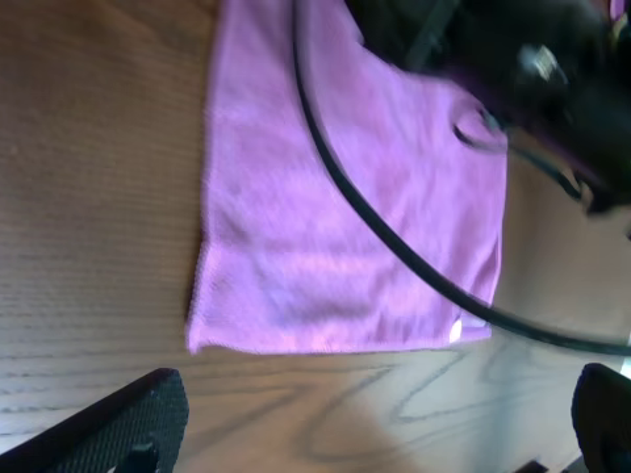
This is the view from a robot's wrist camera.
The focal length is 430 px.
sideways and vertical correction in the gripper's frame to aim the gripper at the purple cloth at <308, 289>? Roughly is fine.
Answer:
Left: 39 mm, then down: 75 mm
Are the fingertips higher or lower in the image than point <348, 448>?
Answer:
Higher
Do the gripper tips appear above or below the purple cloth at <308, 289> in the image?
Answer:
Below
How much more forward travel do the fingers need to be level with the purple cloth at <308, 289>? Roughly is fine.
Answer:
155 mm
